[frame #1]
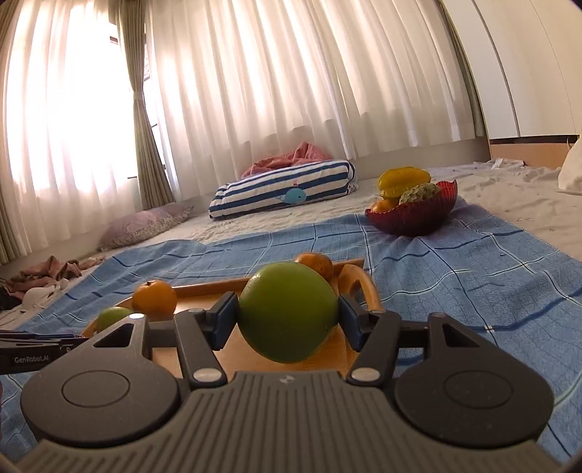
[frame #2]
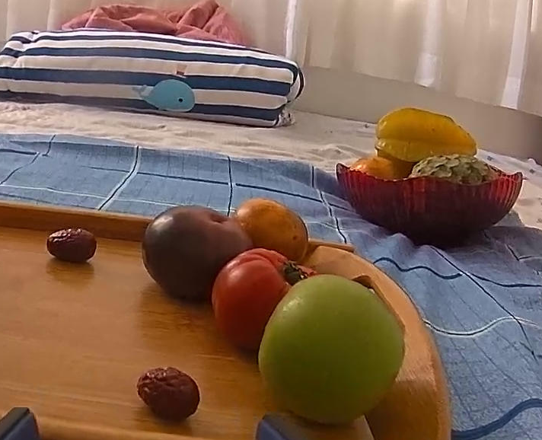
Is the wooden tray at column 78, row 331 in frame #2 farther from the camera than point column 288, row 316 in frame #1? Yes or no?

yes

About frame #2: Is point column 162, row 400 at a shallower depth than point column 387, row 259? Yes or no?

yes

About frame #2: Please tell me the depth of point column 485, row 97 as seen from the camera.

175.0 cm

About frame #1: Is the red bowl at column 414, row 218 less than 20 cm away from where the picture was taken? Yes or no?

no

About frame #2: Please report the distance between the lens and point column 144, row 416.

21.4 cm

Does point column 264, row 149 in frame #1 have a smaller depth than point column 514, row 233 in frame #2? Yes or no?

no

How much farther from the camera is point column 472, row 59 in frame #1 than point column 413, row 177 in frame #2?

49.1 cm

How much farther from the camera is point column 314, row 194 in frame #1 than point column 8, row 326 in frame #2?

91.0 cm

